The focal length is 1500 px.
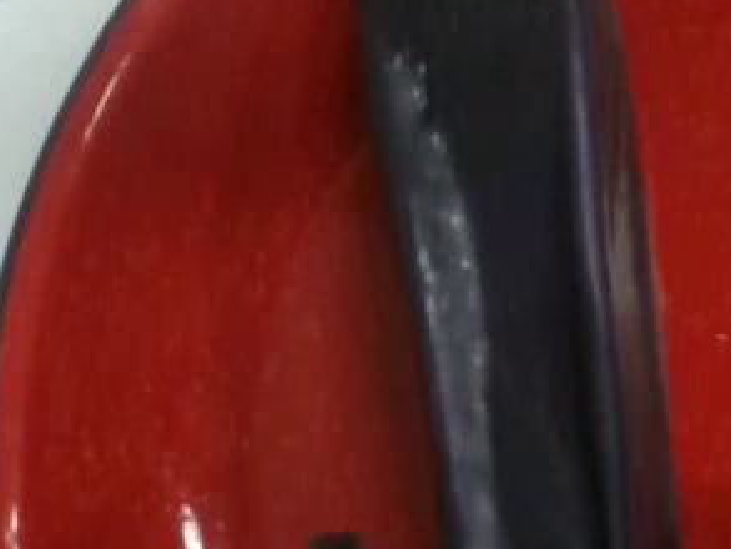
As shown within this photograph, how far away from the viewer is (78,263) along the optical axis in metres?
0.240

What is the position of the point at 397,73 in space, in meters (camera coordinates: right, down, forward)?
(0.005, -0.032, 0.240)

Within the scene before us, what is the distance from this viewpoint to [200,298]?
255 mm

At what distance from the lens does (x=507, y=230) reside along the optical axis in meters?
0.233

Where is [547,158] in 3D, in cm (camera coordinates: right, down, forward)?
(2.8, -1.8, 23.2)

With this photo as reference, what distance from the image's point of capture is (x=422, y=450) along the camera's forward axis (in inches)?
9.91

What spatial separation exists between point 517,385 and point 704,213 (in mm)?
47

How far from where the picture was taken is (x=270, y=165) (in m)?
0.257

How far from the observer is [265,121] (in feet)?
0.834

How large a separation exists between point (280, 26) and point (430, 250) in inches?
1.78

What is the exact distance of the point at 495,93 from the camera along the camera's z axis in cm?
23.5

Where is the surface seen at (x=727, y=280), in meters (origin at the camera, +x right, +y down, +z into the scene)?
(0.059, 0.001, 0.248)

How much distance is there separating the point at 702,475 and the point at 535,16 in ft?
0.256

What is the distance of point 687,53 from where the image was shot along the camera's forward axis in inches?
10.02

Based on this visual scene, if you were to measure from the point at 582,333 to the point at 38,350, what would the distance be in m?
0.084

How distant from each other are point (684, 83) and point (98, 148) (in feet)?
0.319

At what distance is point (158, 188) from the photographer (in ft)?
0.811

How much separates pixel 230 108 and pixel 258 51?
1.1 cm
